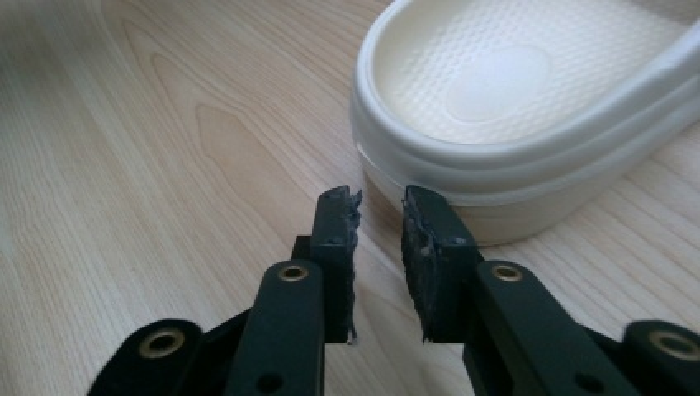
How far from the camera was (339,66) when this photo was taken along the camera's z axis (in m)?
0.181

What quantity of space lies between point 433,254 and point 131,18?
258 mm

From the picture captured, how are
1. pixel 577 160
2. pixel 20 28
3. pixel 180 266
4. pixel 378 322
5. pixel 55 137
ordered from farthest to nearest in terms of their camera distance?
pixel 20 28, pixel 55 137, pixel 180 266, pixel 378 322, pixel 577 160

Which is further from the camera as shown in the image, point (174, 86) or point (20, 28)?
point (20, 28)

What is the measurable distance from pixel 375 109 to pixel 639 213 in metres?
0.101

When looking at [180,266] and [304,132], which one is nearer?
[180,266]

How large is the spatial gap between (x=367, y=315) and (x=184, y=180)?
0.103m

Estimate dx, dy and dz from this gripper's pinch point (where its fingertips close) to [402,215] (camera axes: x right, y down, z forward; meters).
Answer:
(0.010, 0.000, 0.017)

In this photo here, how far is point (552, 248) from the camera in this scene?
0.123 metres

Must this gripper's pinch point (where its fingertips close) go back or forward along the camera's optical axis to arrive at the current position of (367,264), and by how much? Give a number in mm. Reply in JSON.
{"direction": "forward", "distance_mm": 18}

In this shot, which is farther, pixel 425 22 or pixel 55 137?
pixel 55 137

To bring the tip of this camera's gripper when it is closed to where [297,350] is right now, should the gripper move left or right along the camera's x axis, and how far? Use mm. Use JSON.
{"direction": "left", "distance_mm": 16}

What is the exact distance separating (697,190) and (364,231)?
0.385 feet

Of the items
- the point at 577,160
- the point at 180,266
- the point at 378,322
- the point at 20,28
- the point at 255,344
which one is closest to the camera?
the point at 255,344

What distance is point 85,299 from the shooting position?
0.143 metres

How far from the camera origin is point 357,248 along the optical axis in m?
0.134

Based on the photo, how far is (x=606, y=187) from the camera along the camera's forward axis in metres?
0.127

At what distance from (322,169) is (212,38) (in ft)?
0.392

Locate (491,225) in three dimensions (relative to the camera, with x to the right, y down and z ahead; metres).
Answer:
(0.039, 0.008, 0.099)

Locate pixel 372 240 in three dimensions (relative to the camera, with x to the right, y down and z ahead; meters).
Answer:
(0.009, 0.016, 0.135)

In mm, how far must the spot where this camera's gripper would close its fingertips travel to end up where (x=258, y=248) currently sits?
54

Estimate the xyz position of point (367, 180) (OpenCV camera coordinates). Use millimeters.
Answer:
(7, -7, 141)

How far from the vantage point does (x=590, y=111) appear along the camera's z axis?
85 millimetres

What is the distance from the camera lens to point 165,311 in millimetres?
135

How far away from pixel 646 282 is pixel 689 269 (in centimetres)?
1.4

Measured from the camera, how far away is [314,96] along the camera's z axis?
0.571ft

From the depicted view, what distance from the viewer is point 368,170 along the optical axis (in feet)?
0.419
